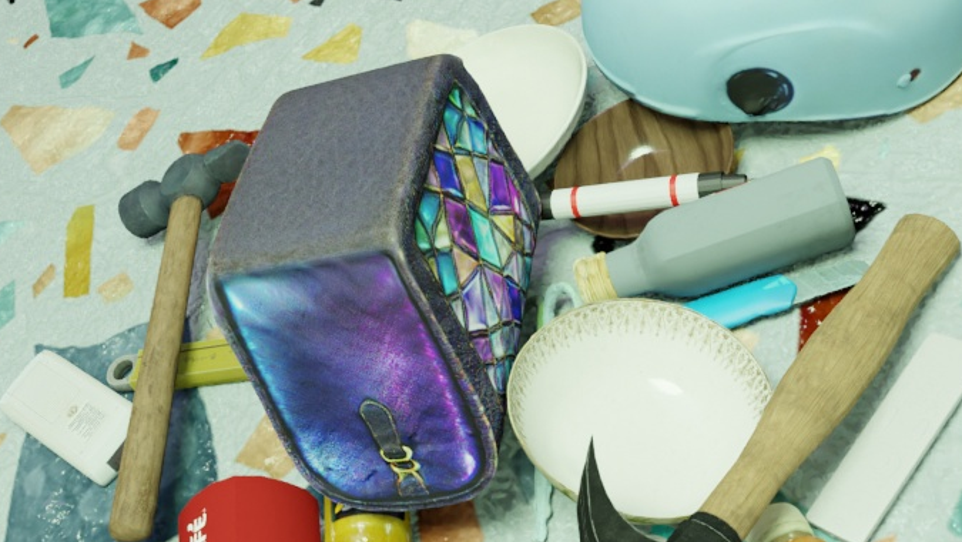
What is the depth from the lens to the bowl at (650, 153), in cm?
85.8
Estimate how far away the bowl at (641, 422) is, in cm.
72.4
